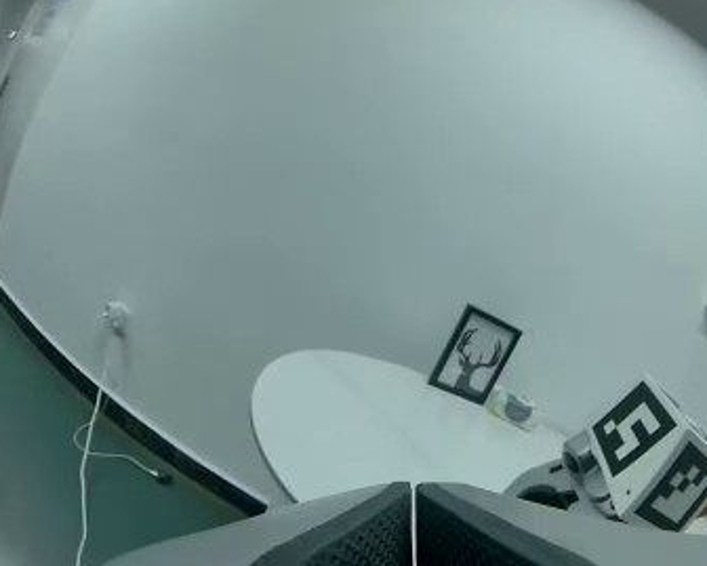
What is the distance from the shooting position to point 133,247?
1016 mm

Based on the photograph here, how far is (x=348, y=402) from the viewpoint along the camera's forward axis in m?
0.445

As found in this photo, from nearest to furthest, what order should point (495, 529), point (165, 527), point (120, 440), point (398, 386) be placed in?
point (495, 529), point (398, 386), point (165, 527), point (120, 440)

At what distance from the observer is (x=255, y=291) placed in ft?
2.928

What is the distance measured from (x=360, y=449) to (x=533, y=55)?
1063mm

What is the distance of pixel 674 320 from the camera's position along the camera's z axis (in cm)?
61.7

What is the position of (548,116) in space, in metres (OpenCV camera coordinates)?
(0.500, -0.466, 0.723)

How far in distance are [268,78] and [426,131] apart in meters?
0.522

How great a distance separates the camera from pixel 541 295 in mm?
715

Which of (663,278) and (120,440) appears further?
(120,440)

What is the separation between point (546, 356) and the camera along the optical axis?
70.5cm

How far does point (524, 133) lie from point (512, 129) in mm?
35

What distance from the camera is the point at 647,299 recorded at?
25.29 inches

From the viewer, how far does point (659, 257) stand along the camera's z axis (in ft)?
2.087

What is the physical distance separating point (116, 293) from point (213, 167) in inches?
22.13

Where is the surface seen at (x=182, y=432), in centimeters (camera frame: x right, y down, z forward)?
(-59.3, 48.1, 95.7)

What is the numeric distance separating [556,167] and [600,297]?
14.30 inches

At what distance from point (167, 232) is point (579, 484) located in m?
1.156

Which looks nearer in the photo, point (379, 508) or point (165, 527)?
point (379, 508)

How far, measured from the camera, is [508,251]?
0.738m

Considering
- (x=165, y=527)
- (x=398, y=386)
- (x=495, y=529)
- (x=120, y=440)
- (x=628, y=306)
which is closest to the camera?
(x=495, y=529)

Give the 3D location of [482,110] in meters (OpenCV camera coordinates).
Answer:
(0.327, -0.470, 0.765)
